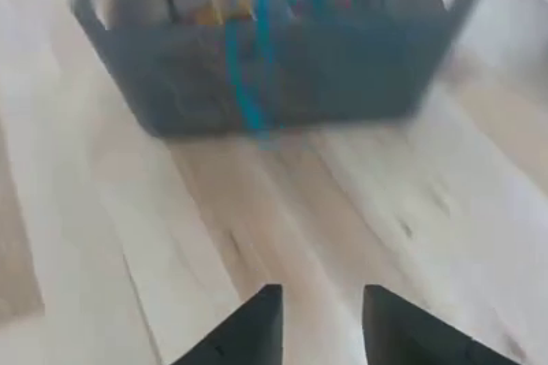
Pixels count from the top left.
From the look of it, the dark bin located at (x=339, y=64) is 22.5 cm from the camera.
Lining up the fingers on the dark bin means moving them 1.8 cm right and 5.3 cm up.
